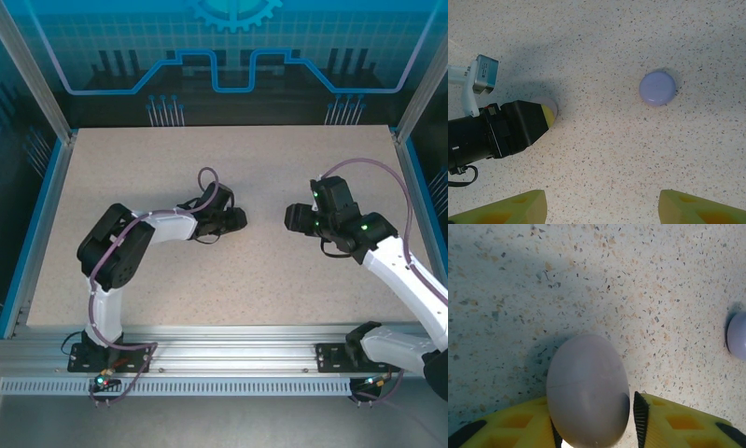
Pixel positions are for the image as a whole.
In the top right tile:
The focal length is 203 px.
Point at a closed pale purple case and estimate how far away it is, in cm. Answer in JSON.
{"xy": [657, 88], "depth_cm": 27.2}
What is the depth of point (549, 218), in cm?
30.1
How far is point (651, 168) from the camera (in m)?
0.271
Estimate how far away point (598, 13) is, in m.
0.353
